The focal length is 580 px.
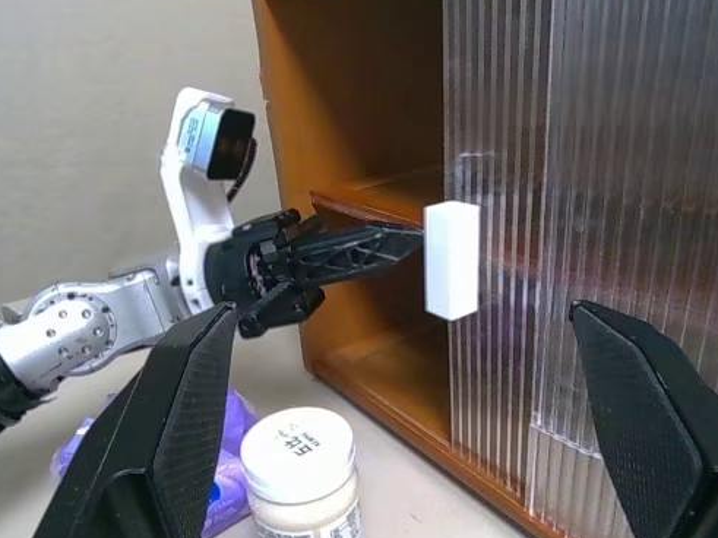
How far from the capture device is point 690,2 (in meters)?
0.183

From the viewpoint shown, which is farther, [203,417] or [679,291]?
[679,291]

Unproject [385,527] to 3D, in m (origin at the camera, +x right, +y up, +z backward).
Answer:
(0.016, -0.157, -0.344)

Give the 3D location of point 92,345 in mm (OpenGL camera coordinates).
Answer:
(-149, -43, -320)

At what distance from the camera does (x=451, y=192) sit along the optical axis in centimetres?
29.2

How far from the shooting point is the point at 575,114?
0.733ft

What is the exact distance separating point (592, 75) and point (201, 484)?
19.9cm

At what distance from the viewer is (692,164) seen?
196mm

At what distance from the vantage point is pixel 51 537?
60 millimetres

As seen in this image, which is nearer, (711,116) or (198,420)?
(198,420)

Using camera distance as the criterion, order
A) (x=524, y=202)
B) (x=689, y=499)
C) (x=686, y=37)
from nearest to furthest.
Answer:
1. (x=689, y=499)
2. (x=686, y=37)
3. (x=524, y=202)

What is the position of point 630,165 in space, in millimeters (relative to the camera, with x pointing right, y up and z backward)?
(100, 38, -213)

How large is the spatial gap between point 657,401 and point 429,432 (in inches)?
12.63

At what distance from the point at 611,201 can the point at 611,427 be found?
15.1 cm

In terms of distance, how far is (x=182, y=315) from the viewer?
0.336m

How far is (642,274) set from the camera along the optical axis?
221mm

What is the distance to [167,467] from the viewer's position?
72mm

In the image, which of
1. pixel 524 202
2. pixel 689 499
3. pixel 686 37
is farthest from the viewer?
pixel 524 202

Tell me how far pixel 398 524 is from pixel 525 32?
277mm

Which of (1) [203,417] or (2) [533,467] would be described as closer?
(1) [203,417]

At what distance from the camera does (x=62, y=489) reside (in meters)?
0.065

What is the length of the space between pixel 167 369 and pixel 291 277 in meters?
0.221

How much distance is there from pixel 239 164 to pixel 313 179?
4.55 inches
